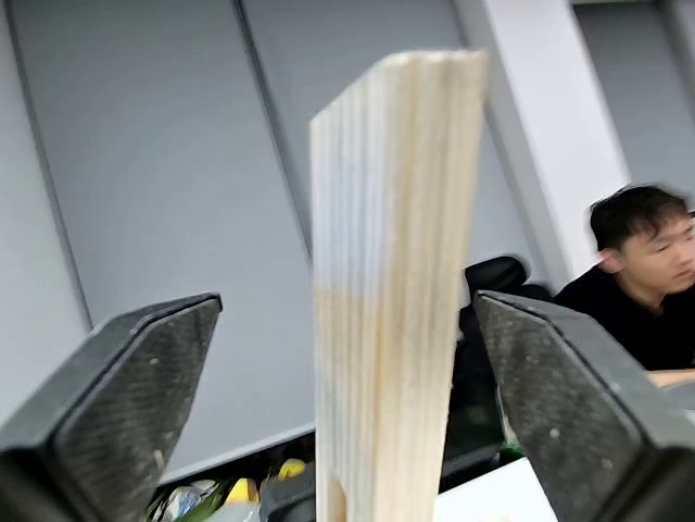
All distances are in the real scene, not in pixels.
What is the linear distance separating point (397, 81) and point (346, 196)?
0.029 m

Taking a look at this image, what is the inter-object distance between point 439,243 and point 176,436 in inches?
2.96

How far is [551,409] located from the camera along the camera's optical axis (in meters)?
0.065

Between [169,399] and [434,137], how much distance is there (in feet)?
0.265

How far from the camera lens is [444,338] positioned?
0.081 m

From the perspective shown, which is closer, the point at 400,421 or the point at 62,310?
the point at 400,421

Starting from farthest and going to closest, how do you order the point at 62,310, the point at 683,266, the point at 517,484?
the point at 62,310 > the point at 683,266 > the point at 517,484

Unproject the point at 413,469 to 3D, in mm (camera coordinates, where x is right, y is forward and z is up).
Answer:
(18, 90, -51)

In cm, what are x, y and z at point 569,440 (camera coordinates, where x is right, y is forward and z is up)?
(4.1, 6.0, -2.9)

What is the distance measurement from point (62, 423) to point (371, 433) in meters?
0.063

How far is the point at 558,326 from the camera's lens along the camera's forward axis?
6.7 cm

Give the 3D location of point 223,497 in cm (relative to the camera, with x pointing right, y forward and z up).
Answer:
(-47.1, 125.6, -82.7)

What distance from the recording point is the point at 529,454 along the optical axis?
0.072 m

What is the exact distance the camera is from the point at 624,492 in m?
0.048

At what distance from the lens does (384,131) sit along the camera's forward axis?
0.221 feet

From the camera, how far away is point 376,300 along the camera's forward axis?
78 millimetres

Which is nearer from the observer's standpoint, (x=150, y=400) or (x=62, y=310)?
(x=150, y=400)

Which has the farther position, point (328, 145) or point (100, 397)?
point (328, 145)

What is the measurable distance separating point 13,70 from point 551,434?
1902mm

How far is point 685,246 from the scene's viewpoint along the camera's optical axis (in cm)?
71.5

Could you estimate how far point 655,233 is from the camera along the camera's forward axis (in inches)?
28.63

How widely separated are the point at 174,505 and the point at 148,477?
4.982 ft

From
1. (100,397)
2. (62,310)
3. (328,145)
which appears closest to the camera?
(100,397)
